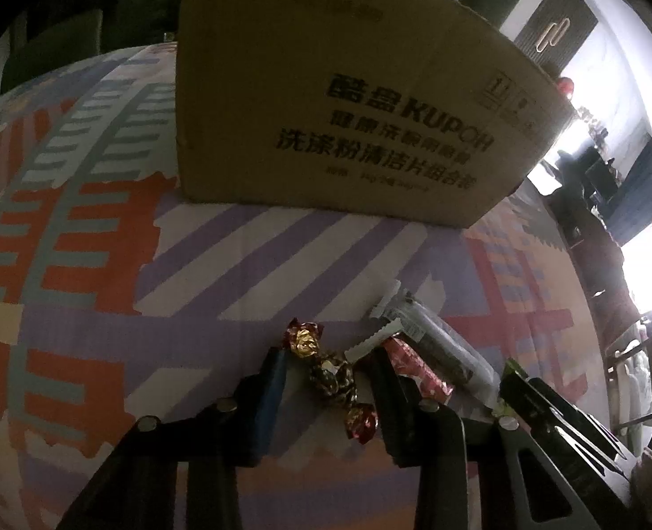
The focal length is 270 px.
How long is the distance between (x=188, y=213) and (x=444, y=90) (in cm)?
15.7

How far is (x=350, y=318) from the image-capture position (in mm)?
148

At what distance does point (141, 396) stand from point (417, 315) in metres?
0.149

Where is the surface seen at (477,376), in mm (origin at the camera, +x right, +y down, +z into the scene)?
(93, 66, 137)

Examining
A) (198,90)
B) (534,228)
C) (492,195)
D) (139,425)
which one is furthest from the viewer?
(534,228)

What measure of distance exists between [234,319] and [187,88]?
0.367 ft

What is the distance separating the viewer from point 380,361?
0.333 ft

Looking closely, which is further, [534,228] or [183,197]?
[534,228]

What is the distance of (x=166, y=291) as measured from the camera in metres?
0.123

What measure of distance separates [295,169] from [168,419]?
14.3cm

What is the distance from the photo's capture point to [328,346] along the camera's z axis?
0.136m

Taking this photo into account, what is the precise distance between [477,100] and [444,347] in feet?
0.449

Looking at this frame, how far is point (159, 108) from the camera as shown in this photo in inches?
7.82

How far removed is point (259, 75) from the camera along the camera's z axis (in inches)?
3.58

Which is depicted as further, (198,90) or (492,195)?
(492,195)

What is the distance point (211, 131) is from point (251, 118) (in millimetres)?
21

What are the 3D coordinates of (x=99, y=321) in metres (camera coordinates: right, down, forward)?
(-0.117, 0.026, 0.103)

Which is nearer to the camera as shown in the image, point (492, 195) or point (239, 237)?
point (239, 237)

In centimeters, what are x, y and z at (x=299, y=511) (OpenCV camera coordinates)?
(-1.3, 11.3, 8.8)

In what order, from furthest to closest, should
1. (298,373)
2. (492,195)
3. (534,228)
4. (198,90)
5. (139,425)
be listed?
(534,228), (492,195), (298,373), (198,90), (139,425)

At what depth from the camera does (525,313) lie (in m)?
0.204

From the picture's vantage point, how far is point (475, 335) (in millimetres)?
171

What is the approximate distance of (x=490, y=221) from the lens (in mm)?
259
